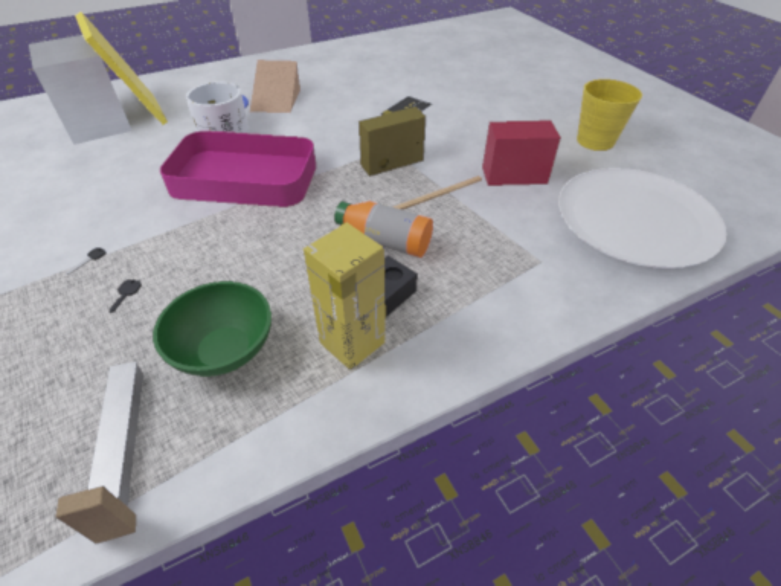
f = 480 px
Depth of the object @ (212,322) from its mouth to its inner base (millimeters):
39
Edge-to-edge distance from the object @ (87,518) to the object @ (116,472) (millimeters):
8
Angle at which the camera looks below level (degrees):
47
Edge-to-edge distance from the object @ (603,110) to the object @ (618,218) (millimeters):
67
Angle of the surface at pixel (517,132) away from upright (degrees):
88
